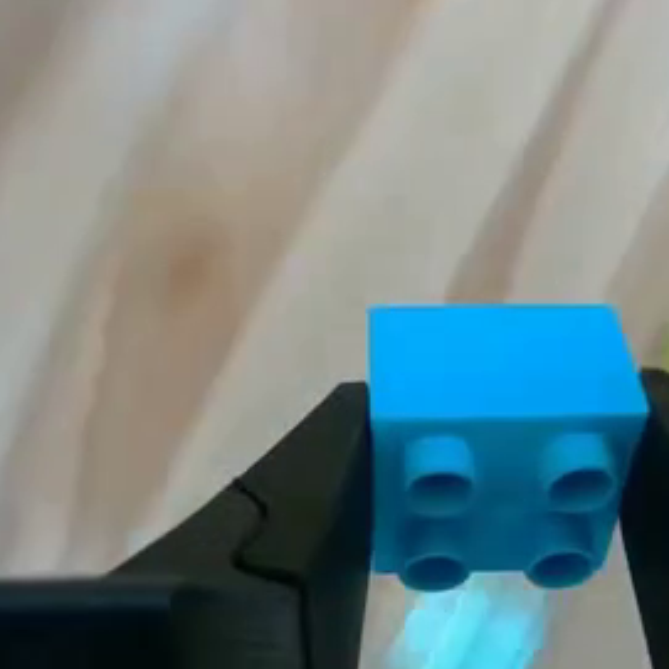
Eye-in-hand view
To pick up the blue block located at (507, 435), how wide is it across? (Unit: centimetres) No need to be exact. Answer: roughly 3 centimetres
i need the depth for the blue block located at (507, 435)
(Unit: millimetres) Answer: Somewhere near 87 millimetres.
